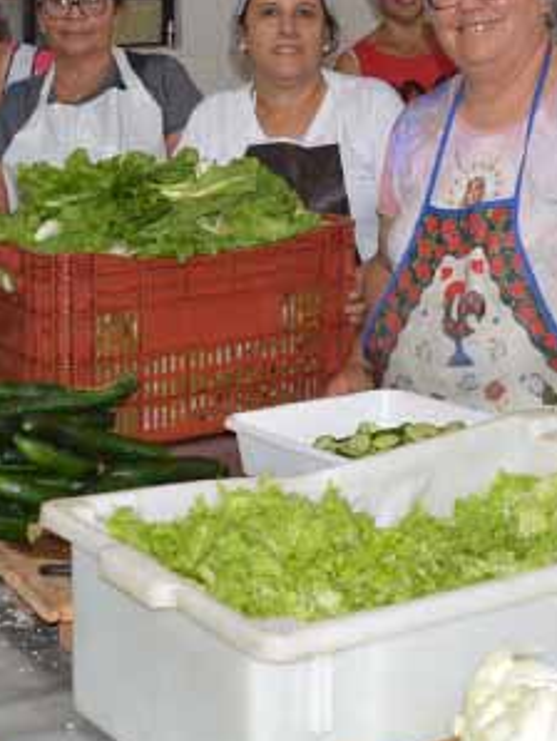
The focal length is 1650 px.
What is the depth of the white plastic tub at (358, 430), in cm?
243.2
